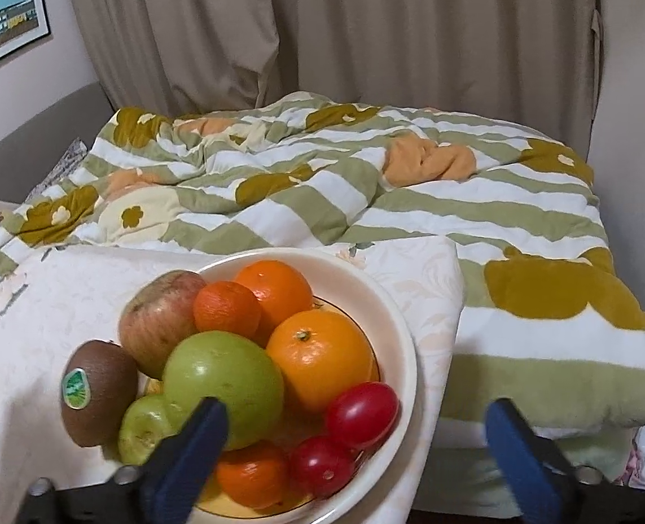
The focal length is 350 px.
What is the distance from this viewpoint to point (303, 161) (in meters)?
0.833

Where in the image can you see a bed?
[466, 239]

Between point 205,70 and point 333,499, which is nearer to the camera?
point 333,499

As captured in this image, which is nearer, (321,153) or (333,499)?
(333,499)

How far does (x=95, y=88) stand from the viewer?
53.08 inches

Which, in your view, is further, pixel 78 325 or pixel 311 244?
pixel 311 244

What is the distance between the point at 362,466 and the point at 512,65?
131.5cm

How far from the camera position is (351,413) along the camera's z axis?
13.7 centimetres

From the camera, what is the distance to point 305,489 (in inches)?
5.39

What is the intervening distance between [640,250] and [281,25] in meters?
1.342

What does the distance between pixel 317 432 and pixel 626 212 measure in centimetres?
92.1

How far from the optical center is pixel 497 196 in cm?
63.0

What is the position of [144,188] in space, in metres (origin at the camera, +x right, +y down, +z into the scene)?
(-0.483, -0.211, 0.843)

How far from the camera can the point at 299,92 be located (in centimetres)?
126.2

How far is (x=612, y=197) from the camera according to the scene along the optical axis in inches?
27.64

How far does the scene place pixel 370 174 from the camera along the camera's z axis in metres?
0.695

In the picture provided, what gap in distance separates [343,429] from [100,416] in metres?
0.126

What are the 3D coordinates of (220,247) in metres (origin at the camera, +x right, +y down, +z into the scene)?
(-0.164, -0.026, 0.544)
